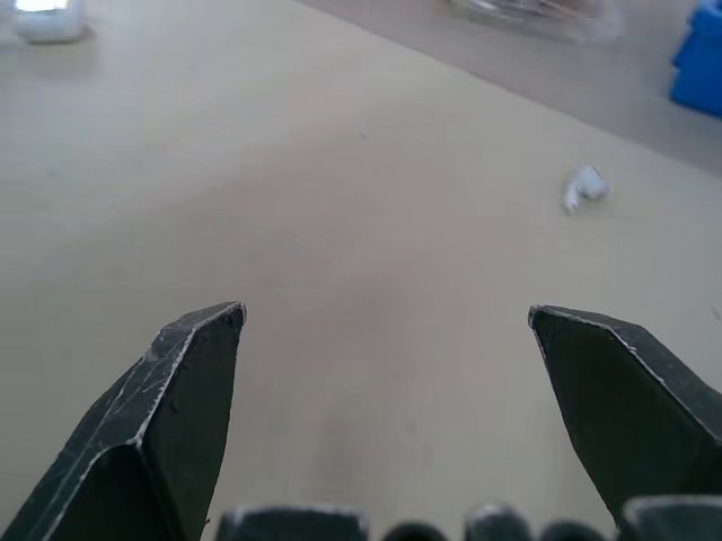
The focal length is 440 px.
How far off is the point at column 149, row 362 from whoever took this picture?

6.8 centimeters

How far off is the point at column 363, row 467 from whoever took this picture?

13.4 centimeters

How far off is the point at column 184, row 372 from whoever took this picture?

6.8 centimeters

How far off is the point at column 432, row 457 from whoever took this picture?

13.8 centimeters

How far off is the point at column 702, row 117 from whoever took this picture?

30.1 centimeters

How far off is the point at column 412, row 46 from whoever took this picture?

34.2 centimeters

